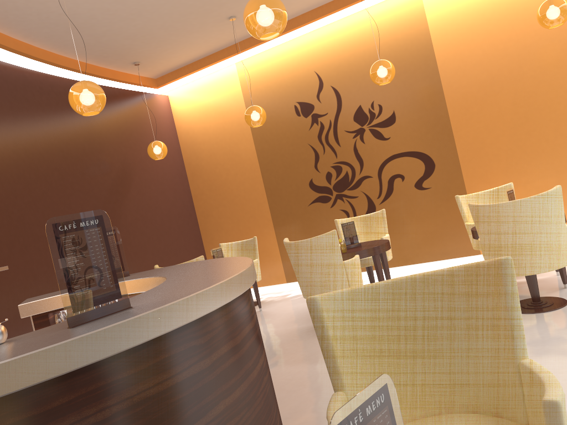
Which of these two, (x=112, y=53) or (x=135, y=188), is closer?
(x=112, y=53)

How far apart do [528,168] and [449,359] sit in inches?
209

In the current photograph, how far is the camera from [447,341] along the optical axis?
1.84 metres

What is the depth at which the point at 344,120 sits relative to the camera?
24.4 ft

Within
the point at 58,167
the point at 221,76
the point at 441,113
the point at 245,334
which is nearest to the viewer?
the point at 245,334

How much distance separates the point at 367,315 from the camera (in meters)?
1.88

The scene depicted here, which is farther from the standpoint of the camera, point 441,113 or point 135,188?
point 135,188

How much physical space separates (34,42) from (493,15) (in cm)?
577

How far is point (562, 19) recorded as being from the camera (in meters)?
4.83

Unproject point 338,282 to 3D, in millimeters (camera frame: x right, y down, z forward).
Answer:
(553, 710, 4978)

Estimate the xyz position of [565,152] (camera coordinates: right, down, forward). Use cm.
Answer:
(353, -75, 615)

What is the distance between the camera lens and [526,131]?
6.32m

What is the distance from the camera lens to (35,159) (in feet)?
19.7

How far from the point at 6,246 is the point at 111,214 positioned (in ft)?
6.41

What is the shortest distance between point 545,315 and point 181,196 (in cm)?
619

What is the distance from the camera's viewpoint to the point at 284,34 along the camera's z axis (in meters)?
7.29

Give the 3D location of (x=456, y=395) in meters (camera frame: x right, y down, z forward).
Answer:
(0.65, 0.68, 1.83)

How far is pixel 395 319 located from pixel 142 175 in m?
6.66

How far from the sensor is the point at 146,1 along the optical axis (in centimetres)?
562

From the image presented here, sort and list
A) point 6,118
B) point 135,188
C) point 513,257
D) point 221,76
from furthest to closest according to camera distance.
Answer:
point 221,76 > point 135,188 > point 6,118 > point 513,257

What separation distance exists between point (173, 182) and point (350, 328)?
712 centimetres

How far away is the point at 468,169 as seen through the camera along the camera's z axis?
6.70 meters

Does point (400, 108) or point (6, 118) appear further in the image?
point (400, 108)
